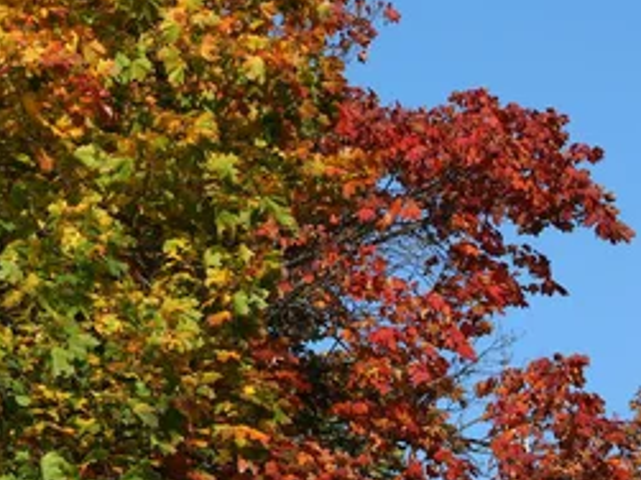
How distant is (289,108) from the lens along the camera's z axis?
17871mm

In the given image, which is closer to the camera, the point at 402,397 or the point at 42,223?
the point at 42,223

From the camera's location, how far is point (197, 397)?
16244 millimetres

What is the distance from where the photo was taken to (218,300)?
16796mm

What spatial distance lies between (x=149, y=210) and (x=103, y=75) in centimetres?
159

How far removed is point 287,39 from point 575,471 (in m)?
7.87

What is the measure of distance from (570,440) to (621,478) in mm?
1847

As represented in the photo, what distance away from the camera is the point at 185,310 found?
49.8ft

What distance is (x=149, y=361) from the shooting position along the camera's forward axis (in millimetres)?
15250

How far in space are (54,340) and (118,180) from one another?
5.14ft

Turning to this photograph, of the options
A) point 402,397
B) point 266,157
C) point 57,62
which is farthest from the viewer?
point 402,397

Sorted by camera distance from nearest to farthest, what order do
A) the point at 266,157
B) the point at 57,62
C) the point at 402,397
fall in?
the point at 57,62 → the point at 266,157 → the point at 402,397

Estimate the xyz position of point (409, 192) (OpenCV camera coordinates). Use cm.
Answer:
(111, -59, 2400)

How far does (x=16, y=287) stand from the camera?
14.5 metres

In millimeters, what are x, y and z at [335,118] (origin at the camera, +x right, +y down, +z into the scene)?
(154, -1211, 19178)

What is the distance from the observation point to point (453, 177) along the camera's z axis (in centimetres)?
2392

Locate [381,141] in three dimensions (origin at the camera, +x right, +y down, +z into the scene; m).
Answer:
(0.74, -1.20, 23.42)

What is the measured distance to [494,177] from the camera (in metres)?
23.8

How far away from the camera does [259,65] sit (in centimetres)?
1691

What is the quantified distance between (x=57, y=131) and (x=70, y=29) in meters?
0.94

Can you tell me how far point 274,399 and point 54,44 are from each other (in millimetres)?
4893

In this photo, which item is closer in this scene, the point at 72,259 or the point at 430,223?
the point at 72,259

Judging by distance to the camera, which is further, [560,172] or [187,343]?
[560,172]
